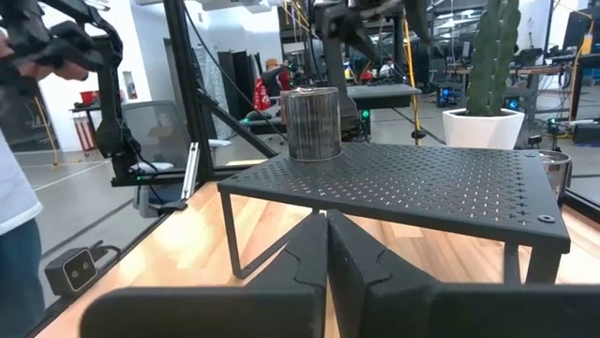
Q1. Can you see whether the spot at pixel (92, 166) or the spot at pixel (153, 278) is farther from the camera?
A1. The spot at pixel (92, 166).

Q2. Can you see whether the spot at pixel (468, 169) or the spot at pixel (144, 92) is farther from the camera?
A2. The spot at pixel (144, 92).

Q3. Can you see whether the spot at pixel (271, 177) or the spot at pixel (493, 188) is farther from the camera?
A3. The spot at pixel (271, 177).

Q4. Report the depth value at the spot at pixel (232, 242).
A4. 38.2 cm.

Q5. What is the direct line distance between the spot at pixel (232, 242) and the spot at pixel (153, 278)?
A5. 14.2 cm.

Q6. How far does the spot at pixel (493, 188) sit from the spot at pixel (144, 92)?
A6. 500.5 cm.

